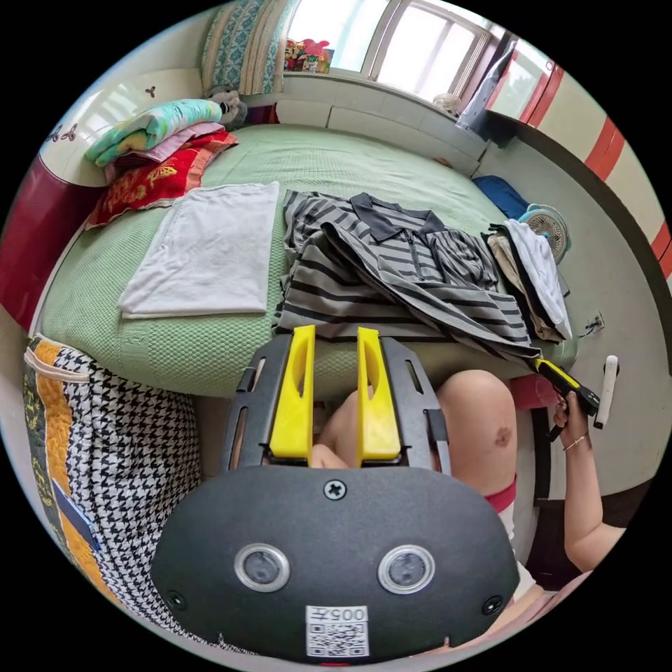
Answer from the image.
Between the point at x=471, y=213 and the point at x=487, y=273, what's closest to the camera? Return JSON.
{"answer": "point at x=487, y=273"}
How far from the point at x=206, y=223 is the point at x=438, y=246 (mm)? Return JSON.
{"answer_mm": 520}
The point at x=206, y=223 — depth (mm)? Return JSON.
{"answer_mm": 306}
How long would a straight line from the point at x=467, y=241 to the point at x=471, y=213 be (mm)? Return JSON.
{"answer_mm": 364}
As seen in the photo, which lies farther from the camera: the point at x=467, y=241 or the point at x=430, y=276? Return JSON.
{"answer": "point at x=467, y=241"}
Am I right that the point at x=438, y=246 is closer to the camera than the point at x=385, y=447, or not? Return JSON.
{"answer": false}
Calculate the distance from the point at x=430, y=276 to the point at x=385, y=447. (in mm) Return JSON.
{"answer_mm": 393}
